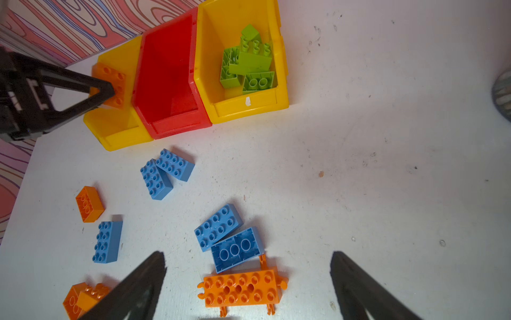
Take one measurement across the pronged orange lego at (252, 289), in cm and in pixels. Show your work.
Physical span ~ 9.9 cm
Edges: (209, 307), (284, 277)
Apparent span = sqrt((284 - 209)**2 + (307 - 277)**2) = 81 px
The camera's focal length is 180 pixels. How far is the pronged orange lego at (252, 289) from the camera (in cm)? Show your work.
Distance = focal length * physical span / apparent span = 180 * 9.9 / 81 = 22.0 cm
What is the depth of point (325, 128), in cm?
25.3
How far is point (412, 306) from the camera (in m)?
0.177
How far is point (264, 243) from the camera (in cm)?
23.9
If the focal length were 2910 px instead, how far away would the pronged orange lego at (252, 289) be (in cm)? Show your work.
Distance = focal length * physical span / apparent span = 2910 * 9.9 / 81 = 355.7 cm
